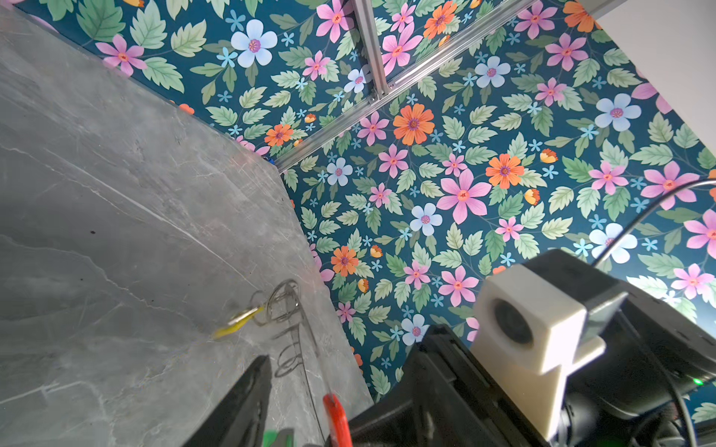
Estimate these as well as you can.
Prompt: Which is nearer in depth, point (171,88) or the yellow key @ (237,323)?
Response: the yellow key @ (237,323)

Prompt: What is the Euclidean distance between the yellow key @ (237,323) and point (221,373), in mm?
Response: 71 mm

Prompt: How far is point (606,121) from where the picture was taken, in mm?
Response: 613 mm

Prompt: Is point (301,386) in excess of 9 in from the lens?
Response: yes

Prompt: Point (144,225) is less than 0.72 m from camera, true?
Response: yes

